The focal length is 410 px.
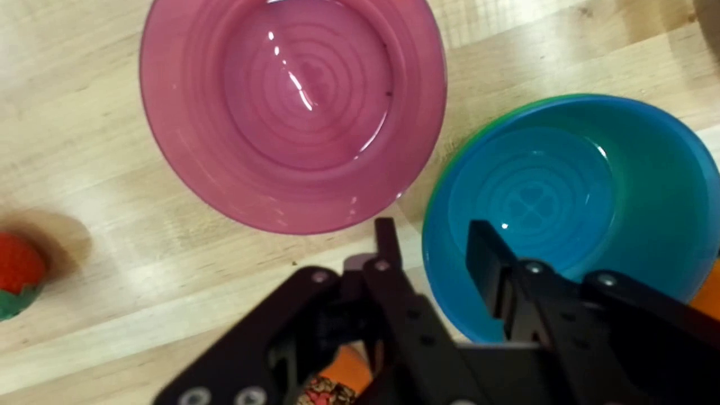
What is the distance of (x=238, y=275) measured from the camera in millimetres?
243

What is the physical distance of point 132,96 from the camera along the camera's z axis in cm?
20.9

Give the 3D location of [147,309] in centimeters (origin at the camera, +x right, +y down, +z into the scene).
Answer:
(-13.0, 6.5, 25.2)

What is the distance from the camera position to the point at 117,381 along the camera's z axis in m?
0.271

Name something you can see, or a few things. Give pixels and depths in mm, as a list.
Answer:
- translucent blue bowl (531, 185): 210 mm
- magenta bowl (303, 102): 206 mm
- orange bowl (350, 368): 225 mm

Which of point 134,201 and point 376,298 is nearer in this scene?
point 376,298

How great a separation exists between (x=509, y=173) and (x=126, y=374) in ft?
0.876

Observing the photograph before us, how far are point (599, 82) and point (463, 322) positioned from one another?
0.135 metres

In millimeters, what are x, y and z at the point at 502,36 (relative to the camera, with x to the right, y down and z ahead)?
(68, -80, 198)

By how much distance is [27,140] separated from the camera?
0.714ft

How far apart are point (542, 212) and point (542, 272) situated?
0.101 m

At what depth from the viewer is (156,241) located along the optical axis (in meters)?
0.236

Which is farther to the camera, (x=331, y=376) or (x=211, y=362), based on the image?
(x=331, y=376)

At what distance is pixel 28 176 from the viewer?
0.224 metres

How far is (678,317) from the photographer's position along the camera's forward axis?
0.103 m

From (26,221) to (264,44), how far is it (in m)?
0.171

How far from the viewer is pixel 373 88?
205mm

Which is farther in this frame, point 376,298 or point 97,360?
point 97,360
